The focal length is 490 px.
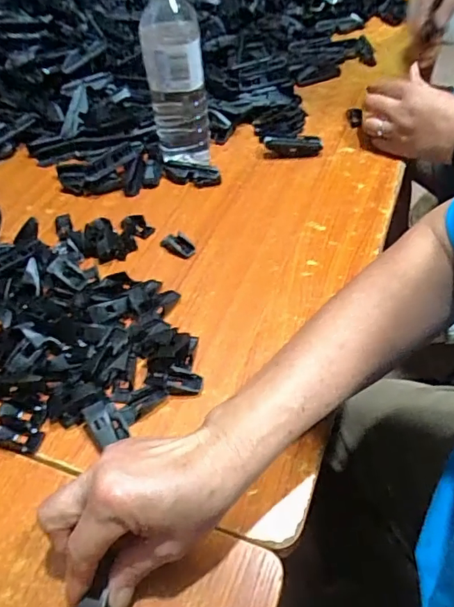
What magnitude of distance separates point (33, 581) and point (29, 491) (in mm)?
64

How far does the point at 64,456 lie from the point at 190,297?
0.188 metres

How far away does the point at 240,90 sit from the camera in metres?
0.718

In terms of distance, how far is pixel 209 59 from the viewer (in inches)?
29.83

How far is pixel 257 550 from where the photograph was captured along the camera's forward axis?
0.328 meters

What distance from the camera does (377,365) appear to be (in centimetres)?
33.1

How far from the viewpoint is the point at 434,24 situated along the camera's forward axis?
0.709 metres

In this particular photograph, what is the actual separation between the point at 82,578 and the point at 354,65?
808 mm

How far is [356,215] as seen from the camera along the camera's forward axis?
559mm

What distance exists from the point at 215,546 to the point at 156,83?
1.537 ft

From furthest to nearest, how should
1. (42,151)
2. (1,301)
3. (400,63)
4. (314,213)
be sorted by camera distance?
(400,63) > (42,151) > (314,213) > (1,301)

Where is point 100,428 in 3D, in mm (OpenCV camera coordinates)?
(-99, 98, 384)

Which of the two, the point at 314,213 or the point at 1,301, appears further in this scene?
the point at 314,213

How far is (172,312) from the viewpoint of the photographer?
47.2cm

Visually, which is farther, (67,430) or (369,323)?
(67,430)

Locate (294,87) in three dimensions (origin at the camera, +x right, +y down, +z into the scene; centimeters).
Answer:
(10.2, -32.4, 75.0)

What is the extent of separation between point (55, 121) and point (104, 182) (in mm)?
153

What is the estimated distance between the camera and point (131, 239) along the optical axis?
54.9 cm

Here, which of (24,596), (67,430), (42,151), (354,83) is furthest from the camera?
(354,83)

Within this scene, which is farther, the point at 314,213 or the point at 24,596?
the point at 314,213

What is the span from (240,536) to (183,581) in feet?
0.156

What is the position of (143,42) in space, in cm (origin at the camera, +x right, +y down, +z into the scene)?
(-8.5, -26.7, 51.6)

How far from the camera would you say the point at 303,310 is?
1.536ft
